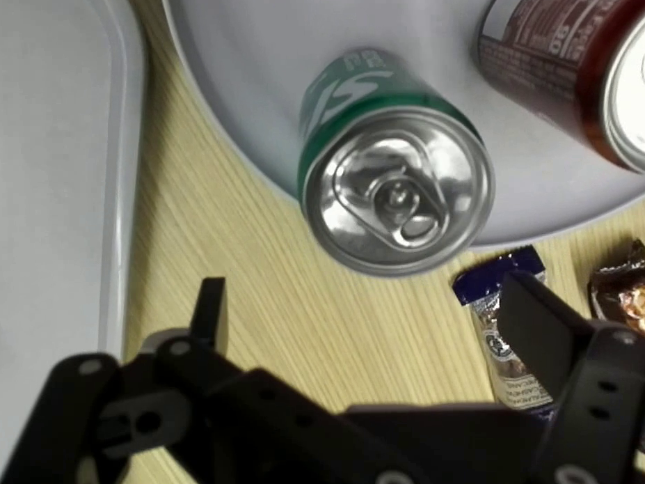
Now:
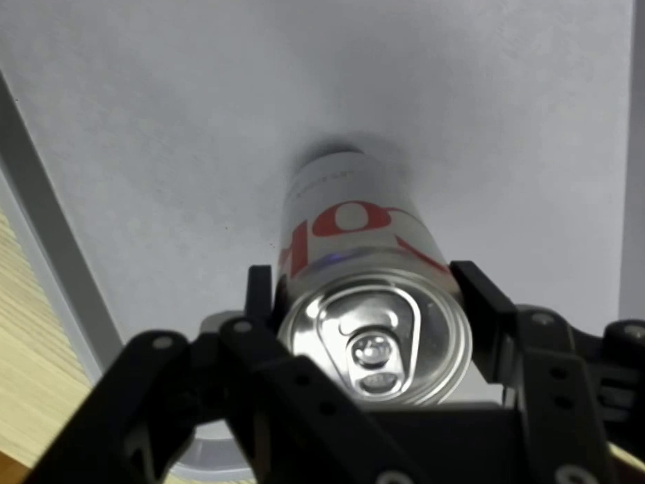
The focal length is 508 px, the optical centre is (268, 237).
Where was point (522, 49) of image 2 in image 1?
[31, 299]
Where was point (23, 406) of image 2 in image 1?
out of view
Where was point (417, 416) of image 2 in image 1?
on the gripper
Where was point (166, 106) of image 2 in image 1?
out of view
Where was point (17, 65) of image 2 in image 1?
out of view
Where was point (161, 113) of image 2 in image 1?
out of view
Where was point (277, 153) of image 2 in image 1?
out of view
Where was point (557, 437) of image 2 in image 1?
on the gripper
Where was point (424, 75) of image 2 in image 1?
out of view
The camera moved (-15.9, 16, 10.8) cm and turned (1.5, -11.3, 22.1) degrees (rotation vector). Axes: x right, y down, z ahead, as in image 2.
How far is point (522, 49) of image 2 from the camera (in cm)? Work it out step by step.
Match in image 1: (31, 299)
Lens distortion: small
Corrected for the turn = (31, 299) rotated by (-1.5, 11.3, -22.1) degrees = (181, 370)
Parallax in x = 181 − 522 = -341 px
Pixels from centre = 181 − 268 = -87 px
Depth = (focal length × move right − pixels from centre × move ahead) / parallax = (508 × (-15.9) − (-87) × 10.8) / (-341) = (-8077.2 − (-939.6)) / (-341) = -7137.6 / (-341) = 20.9 cm
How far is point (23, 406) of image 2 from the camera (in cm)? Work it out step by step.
Match in image 1: out of view, so can't triangulate
Depth ≈ 32.5 cm
